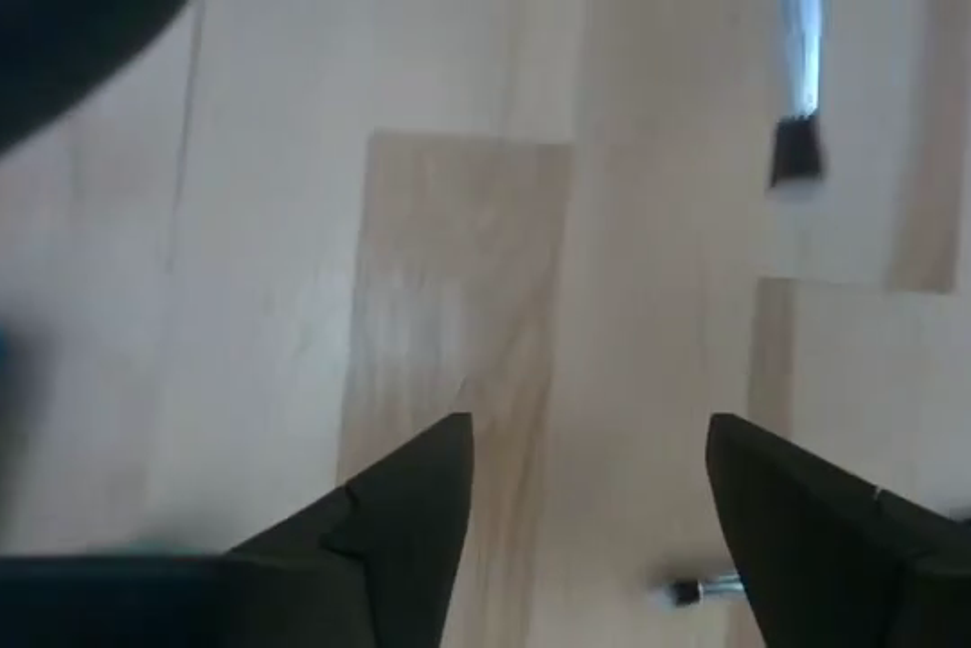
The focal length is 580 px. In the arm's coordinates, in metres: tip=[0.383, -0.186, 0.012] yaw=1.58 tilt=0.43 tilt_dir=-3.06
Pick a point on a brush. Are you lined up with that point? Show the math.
Brush: at (795, 168)
Going straight down, the gripper lands at: (599, 422)
Error right in the picture ≈ 0.044 m
Error up in the picture ≈ 0.056 m
Picture right, in the arm's axes = (cos(yaw), sin(yaw)) = (cos(1.58), sin(1.58)) = (-0.009, 1.000)
Picture up, in the arm's axes = (-sin(yaw), cos(yaw)) = (-1.000, -0.009)
Move = error right × picture right + error up × picture up = 0.044 × (-0.009, 1.000) + 0.056 × (-1.000, -0.009) = (-0.056, 0.043) m
New position = tip + move = (0.383, -0.186) + (-0.056, 0.043) = (0.327, -0.143) m
Distance to move = √((-0.056)² + 0.043²) = 0.071 m
Lined up (within 0.02 m)? 0.071 ≥ 0.02, so no
